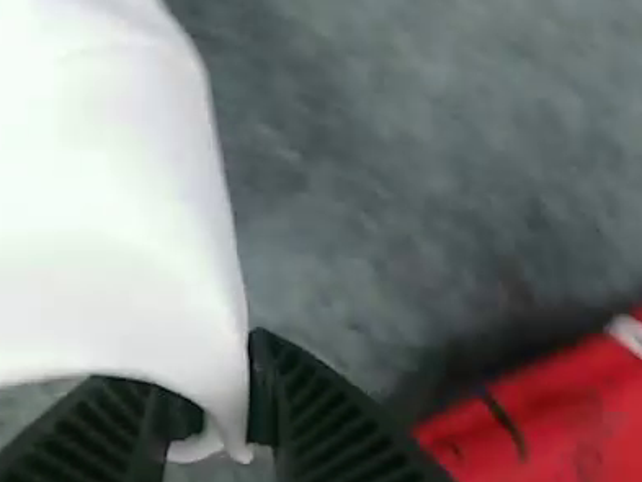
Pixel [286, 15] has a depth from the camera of 280 millimetres.
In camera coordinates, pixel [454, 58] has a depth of 301 millimetres.
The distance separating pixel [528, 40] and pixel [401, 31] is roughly 56 millimetres.
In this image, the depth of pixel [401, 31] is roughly 294 millimetres.
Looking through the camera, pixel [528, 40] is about 309 millimetres away.
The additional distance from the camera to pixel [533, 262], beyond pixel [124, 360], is 196 millimetres.
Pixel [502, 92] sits 309 millimetres from the camera.
